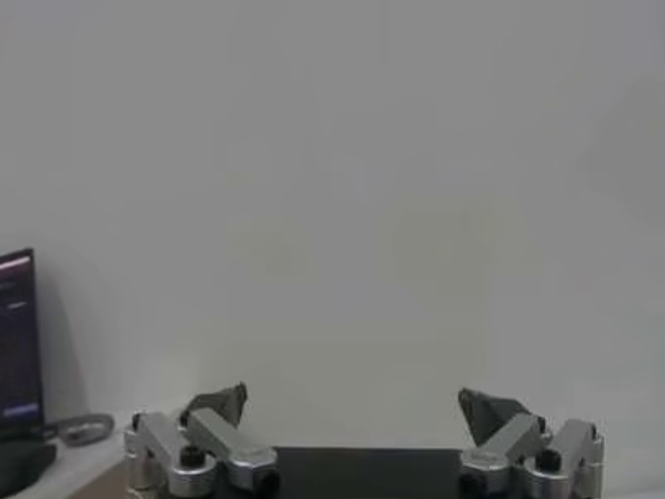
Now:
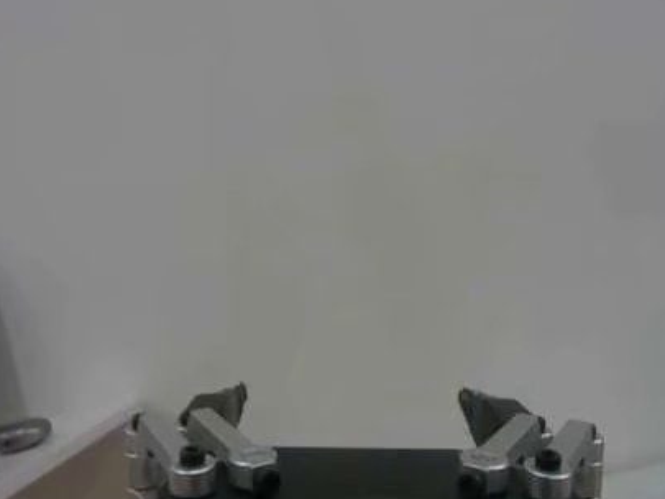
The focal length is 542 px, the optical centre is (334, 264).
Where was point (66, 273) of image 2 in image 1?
[127, 274]
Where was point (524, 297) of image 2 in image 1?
[580, 307]
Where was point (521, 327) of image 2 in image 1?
[576, 336]
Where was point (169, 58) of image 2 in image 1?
[228, 67]
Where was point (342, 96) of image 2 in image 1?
[397, 103]
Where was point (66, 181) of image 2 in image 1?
[128, 186]
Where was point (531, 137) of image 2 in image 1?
[589, 144]
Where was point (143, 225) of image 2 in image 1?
[201, 229]
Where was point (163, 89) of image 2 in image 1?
[221, 97]
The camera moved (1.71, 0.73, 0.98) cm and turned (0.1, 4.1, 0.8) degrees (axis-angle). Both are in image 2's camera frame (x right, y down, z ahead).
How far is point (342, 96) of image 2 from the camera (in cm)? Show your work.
Same point in image 1: (397, 103)
Lens distortion: small
Corrected for the turn = (397, 103) rotated by (-0.1, -4.1, -0.8) degrees = (356, 104)
Parallax in x = 356 − 342 = 14 px
Pixels from centre = 356 − 334 = 22 px
Depth = (focal length × move right − pixels from centre × move ahead) ÷ parallax = (542 × 1.71 − 22 × 0.98) ÷ 14 = (926.82 − 21.56) ÷ 14 = 905.26 ÷ 14 = 64.7 cm
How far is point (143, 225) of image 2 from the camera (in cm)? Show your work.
Same point in image 1: (201, 229)
Lens distortion: small
Corrected for the turn = (201, 229) rotated by (-0.1, -4.1, -0.8) degrees = (159, 231)
Parallax in x = 159 − 143 = 16 px
Pixels from centre = 159 − 334 = -175 px
Depth = (focal length × move right − pixels from centre × move ahead) ÷ parallax = (542 × 1.71 − (-175) × 0.98) ÷ 16 = (926.82 − (-171.5)) ÷ 16 = 1098.32 ÷ 16 = 68.6 cm
